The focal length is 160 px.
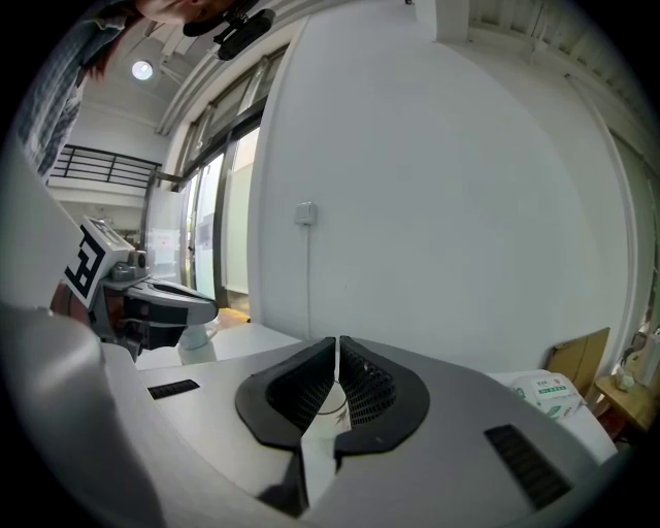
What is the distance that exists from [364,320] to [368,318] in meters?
0.018

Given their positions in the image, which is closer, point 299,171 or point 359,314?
point 359,314

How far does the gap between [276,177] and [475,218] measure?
0.850 m

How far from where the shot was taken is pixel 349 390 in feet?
0.276

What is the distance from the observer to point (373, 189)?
522 millimetres

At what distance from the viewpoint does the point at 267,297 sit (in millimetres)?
741

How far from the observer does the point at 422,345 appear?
1.522 feet

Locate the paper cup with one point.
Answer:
(331, 396)

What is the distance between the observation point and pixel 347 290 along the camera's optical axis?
0.575m

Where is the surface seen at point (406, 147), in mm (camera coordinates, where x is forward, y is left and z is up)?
(465, -261, 417)

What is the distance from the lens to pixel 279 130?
2.261ft

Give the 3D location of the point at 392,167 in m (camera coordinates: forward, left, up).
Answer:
(0.491, -0.205, 0.340)

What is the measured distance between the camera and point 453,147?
15.74 inches

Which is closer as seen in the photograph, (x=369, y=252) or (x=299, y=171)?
(x=369, y=252)

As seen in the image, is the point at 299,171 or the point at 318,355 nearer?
the point at 318,355

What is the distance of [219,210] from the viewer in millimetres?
1393

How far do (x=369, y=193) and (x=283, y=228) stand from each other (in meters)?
0.405

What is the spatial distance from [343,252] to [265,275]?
0.427m
